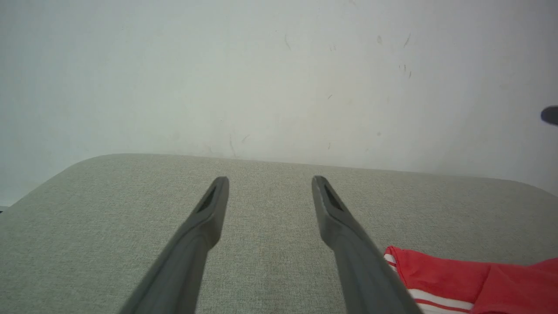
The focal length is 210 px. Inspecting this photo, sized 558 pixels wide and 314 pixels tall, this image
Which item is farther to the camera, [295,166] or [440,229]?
[295,166]

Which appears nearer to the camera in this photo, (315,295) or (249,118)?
(315,295)

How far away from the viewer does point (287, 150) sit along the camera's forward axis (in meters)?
0.587

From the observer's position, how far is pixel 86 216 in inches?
10.38

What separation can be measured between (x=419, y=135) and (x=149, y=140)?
72.4cm

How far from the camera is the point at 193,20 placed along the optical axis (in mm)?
436

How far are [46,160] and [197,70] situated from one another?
54.3 centimetres

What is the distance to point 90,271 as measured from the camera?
7.92 inches

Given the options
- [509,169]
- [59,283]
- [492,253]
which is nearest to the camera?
[59,283]

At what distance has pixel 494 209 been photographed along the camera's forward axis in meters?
0.325

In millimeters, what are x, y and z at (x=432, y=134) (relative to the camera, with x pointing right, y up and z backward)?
(423, 45, -570)

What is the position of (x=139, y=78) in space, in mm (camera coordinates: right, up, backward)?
(-317, 170, -492)

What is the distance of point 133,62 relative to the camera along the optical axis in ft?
1.555

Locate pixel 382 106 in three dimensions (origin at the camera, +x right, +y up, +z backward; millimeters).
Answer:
(262, 113, -529)

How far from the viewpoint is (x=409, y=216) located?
0.296 m

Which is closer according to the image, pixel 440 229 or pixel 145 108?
pixel 440 229

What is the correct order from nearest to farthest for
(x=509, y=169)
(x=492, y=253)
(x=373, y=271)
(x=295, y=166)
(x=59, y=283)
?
(x=373, y=271)
(x=59, y=283)
(x=492, y=253)
(x=295, y=166)
(x=509, y=169)

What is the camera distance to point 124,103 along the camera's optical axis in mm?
520

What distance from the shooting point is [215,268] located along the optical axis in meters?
0.209

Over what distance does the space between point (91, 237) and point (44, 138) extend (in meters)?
0.555

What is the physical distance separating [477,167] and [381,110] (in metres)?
0.382

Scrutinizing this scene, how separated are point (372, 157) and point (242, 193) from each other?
0.428 metres

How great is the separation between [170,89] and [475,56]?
0.717 meters
